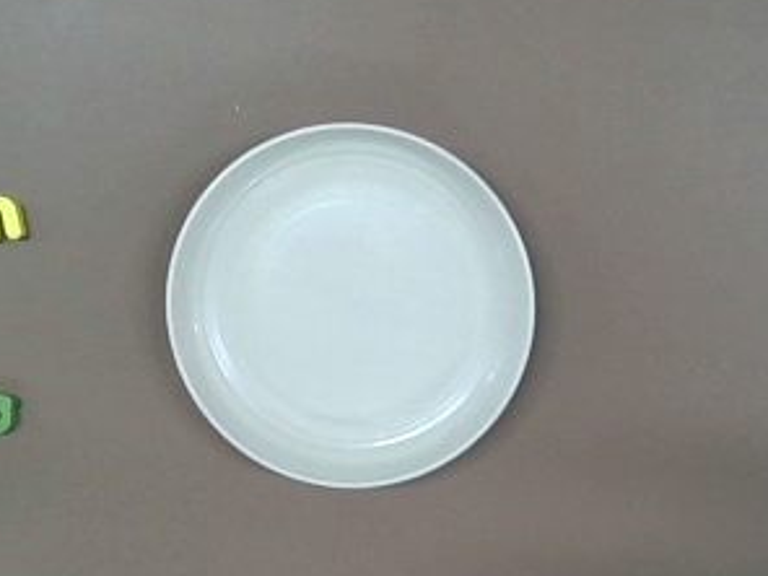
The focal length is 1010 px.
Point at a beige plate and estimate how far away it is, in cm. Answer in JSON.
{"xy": [348, 304], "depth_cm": 56.2}
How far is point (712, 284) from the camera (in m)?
0.57
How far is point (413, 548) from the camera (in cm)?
59.9
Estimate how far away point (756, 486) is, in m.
0.59
